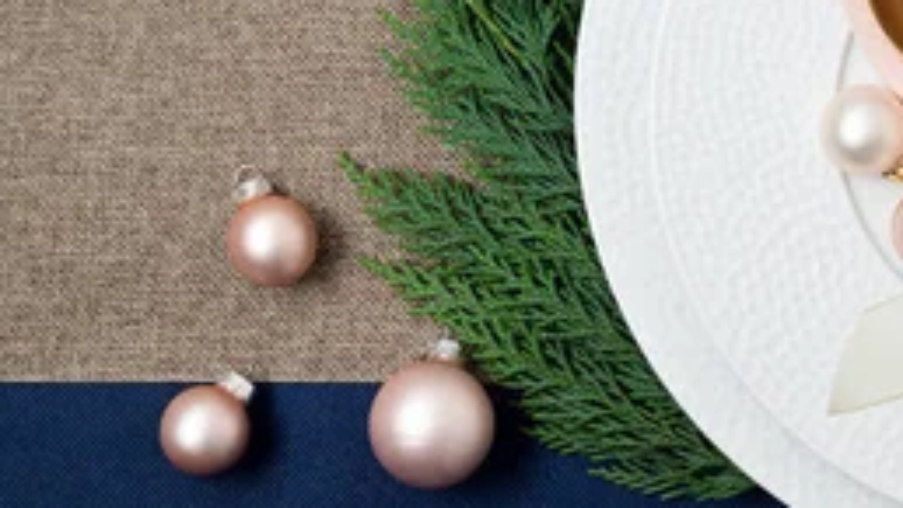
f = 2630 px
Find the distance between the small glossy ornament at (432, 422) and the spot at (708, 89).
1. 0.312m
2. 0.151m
2
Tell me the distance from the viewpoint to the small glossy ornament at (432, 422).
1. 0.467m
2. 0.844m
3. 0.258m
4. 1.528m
2
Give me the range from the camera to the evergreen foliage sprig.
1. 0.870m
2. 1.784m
1
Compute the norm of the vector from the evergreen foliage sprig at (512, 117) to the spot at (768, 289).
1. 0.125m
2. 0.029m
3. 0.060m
1
